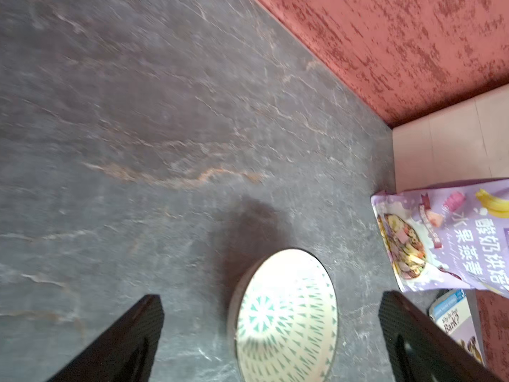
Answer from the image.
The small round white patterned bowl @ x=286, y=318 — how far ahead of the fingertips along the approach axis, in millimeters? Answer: about 100 mm
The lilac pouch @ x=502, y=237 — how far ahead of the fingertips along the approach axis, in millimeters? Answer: about 167 mm
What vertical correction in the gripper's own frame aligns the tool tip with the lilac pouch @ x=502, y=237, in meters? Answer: down: 0.118 m
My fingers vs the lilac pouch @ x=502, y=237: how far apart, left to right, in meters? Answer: right: 0.289 m
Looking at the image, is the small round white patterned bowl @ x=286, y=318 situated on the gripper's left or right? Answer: right
